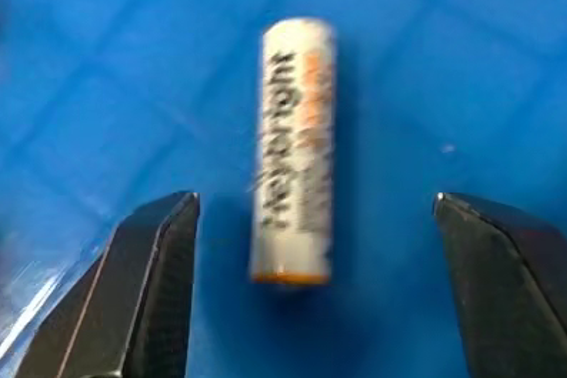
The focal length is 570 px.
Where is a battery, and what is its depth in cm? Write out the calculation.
Position in the image: (294, 151)
Edges: (258, 149), (333, 153)
Apparent size = √((333 - 258)² + (153 - 149)²) = 75 px
True size ≈ 1.5 cm
Depth = focal length × true size / apparent size = 570 × 1.5 / 75 = 11.4 cm
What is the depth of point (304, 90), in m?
0.111
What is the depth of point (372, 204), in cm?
11.3
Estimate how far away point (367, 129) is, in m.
0.119
